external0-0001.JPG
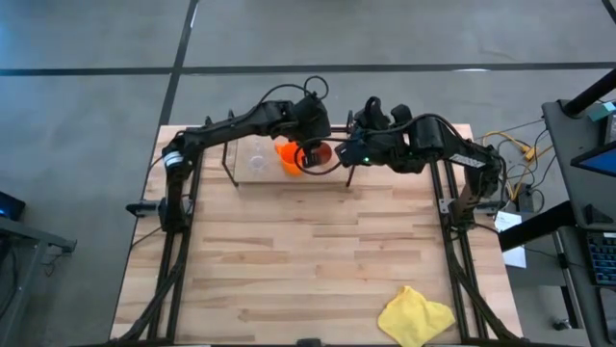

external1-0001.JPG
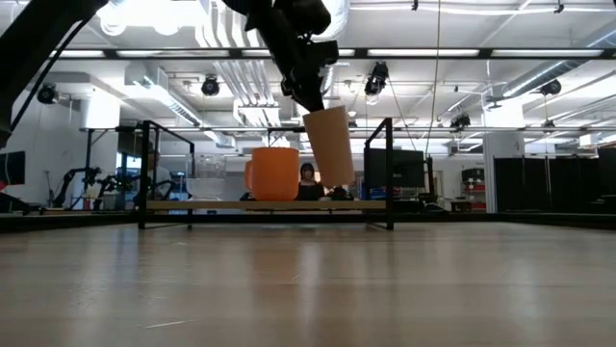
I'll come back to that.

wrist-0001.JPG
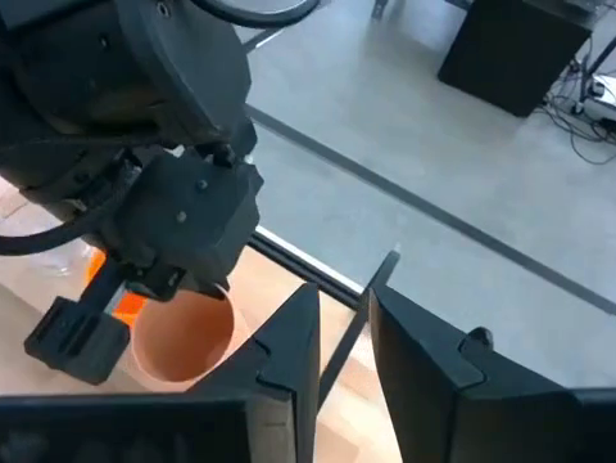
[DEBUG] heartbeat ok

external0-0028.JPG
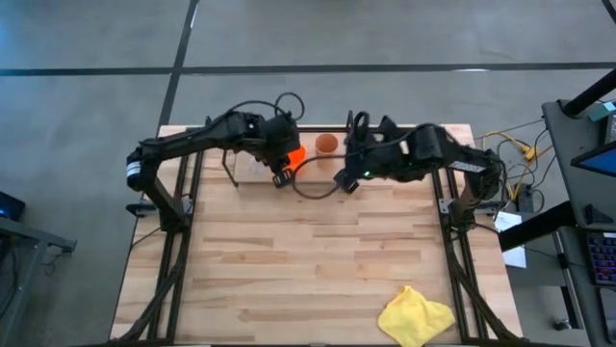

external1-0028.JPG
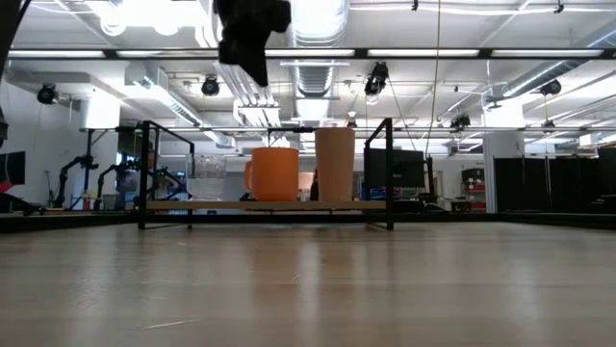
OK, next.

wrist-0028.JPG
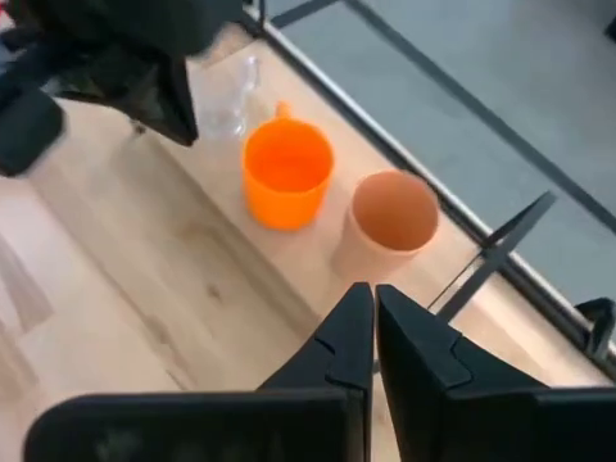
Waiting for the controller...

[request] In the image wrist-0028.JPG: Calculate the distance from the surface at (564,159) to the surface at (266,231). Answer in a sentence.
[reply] A string stretched from the surface at (564,159) to the surface at (266,231) would measure 1.71 meters.
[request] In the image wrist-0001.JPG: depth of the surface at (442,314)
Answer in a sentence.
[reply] The range from the camera to the surface at (442,314) is 1.55 meters.
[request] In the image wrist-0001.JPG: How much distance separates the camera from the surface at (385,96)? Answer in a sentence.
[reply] The z-distance from the camera to the surface at (385,96) is 2.31 meters.
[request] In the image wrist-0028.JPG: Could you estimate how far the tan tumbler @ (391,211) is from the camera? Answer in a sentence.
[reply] The range from the camera to the tan tumbler @ (391,211) is 0.38 meters.
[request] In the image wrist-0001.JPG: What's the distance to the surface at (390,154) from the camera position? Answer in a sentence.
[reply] Measured from the camera, the surface at (390,154) is 2.03 meters away.
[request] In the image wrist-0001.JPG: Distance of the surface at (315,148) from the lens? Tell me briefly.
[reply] The surface at (315,148) sits 1.96 meters from the camera.
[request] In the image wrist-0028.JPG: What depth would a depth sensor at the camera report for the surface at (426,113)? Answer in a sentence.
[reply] The picture puts the surface at (426,113) at a depth of 1.72 meters.
